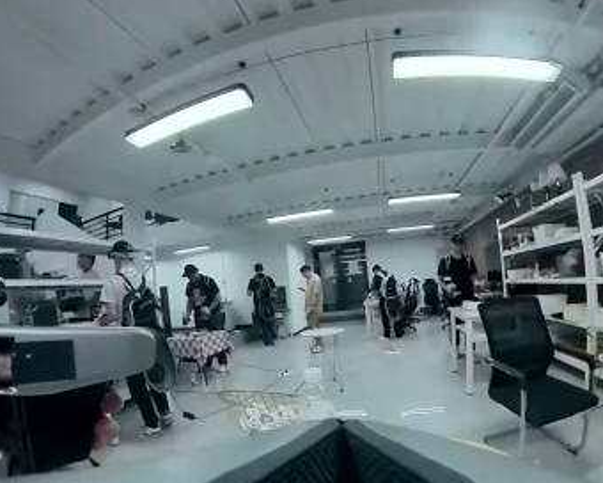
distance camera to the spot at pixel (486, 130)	277.4 cm
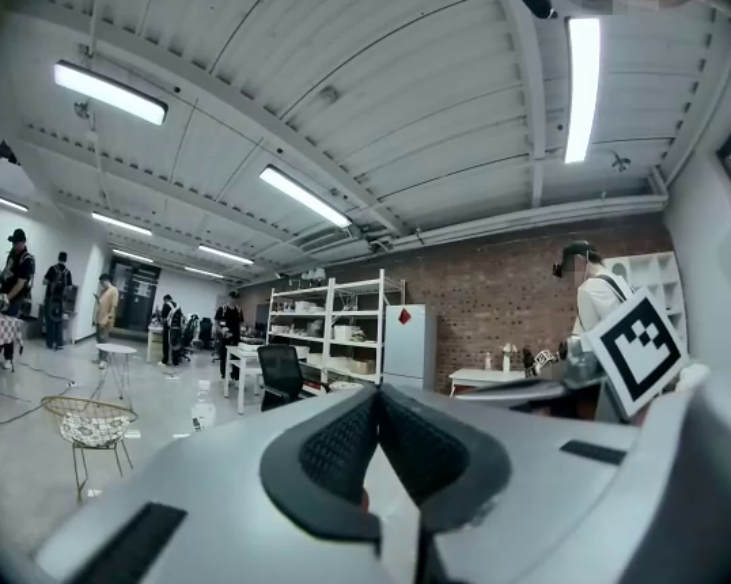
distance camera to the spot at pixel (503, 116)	119.8 cm
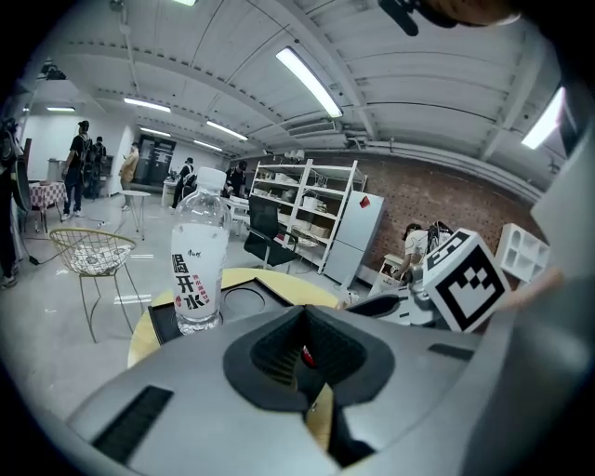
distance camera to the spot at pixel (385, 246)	230.0 cm
